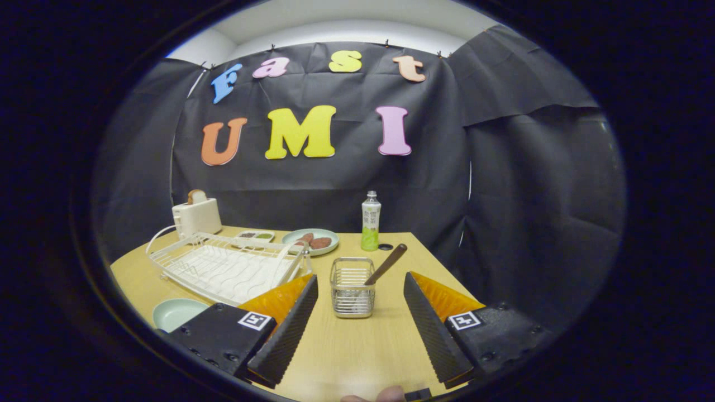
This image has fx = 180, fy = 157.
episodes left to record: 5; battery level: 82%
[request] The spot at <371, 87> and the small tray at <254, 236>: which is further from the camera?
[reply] the spot at <371, 87>
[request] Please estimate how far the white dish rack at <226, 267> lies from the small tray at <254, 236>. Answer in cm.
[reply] 29.2 centimetres
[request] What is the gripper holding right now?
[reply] The gripper isn't holding anything.
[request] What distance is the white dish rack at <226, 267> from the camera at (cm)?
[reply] 33.8 centimetres
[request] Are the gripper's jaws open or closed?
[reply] The gripper's jaws are open.
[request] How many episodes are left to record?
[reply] There are 5 episodes left to record.
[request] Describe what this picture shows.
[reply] A fisheye view shows an open two-jaw gripper over a wooden table with a white dish rack, a wire basket with a utensil in it, a plate of food, a bottle and a toaster, in front of a black cloth with colourful letters on it.
